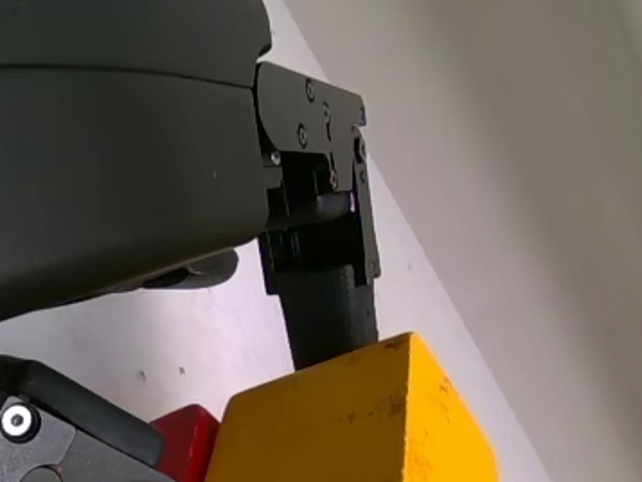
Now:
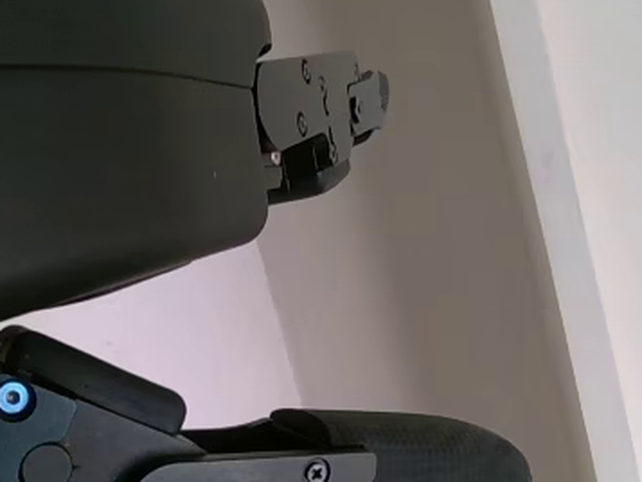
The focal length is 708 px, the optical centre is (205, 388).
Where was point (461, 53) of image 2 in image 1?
out of view
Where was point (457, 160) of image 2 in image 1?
out of view
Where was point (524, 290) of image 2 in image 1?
out of view
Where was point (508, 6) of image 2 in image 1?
out of view
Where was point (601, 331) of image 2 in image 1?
out of view
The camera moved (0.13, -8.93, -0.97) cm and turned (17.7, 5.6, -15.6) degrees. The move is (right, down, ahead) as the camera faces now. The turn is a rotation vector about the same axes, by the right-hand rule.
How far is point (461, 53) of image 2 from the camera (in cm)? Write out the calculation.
Same point in image 1: out of view, so can't triangulate
Depth ~ 40.8 cm
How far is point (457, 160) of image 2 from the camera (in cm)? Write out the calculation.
Same point in image 1: out of view, so can't triangulate
Depth ~ 43.1 cm
